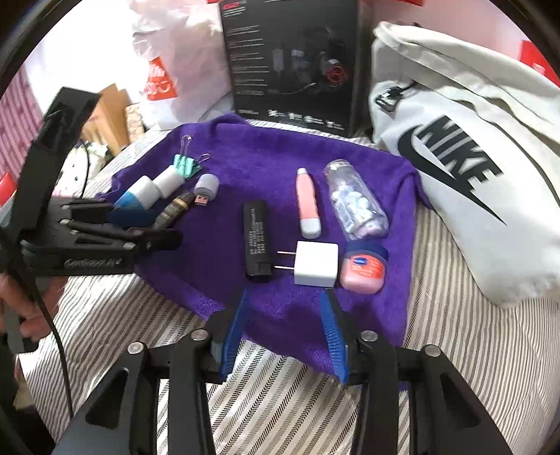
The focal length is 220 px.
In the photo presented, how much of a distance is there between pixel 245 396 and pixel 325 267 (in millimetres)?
105

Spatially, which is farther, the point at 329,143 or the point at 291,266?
the point at 329,143

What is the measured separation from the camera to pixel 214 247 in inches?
7.32

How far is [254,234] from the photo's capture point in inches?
6.93

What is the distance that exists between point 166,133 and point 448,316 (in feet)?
1.684

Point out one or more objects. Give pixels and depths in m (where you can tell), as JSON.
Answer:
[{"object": "charger", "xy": [316, 264], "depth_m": 0.141}, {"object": "clear bottle", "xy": [355, 200]}, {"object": "small jar", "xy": [364, 269], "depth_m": 0.142}, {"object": "striped sheet", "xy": [280, 394], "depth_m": 0.114}, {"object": "pink tube", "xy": [308, 202], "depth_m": 0.194}, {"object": "black bar", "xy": [256, 241], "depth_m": 0.171}]

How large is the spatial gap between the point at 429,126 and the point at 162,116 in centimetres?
42.1

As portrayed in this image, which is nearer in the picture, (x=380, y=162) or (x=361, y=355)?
(x=361, y=355)

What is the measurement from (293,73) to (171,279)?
0.294 metres

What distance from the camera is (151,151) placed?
26.0 cm

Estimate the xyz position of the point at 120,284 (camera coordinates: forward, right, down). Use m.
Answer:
(0.173, -0.161, 0.055)

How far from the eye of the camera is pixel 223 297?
156 mm

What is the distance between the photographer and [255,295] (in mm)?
156

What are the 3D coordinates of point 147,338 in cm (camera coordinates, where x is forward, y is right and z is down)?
(13.9, -11.1, 9.0)

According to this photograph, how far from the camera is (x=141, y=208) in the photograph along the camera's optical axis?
0.653 feet

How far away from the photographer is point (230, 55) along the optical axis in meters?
0.263

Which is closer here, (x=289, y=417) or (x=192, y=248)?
(x=289, y=417)

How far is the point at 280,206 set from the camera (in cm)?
20.9
